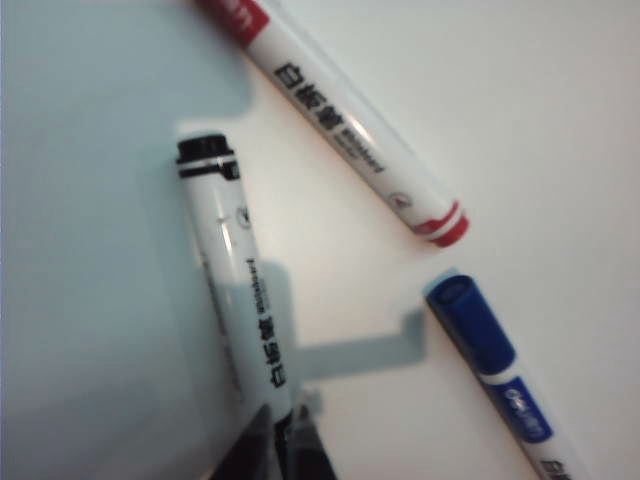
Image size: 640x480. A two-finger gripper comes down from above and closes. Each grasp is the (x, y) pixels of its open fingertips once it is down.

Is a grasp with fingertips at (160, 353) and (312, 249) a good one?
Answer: Yes

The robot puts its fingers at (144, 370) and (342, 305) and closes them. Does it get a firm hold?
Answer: Yes

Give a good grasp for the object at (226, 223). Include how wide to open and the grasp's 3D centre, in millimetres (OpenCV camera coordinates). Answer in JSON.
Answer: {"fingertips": [[169, 306], [301, 273]], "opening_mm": 38, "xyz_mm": [-26, 14, 130]}

